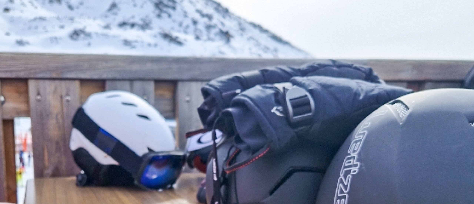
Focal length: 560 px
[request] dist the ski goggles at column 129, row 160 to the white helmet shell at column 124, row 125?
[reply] The vector from the ski goggles at column 129, row 160 to the white helmet shell at column 124, row 125 has a length of 0.3 ft.
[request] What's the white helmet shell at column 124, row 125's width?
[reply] Width-wise, the white helmet shell at column 124, row 125 comes in at 0.8 ft.
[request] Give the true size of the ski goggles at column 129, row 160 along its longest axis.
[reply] The estimated length of the ski goggles at column 129, row 160 is 0.9 ft.
